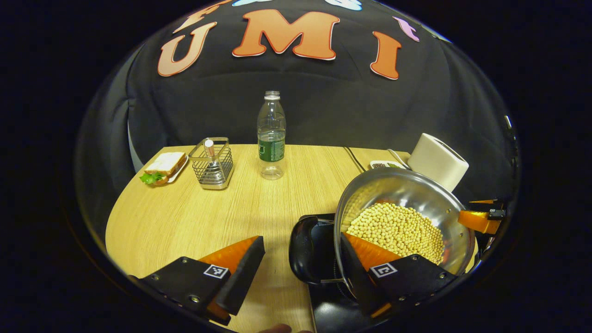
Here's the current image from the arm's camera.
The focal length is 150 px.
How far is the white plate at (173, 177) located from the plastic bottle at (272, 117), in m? about 0.332 meters
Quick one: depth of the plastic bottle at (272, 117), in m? about 0.285 meters
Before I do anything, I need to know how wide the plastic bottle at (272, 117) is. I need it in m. about 0.060 meters
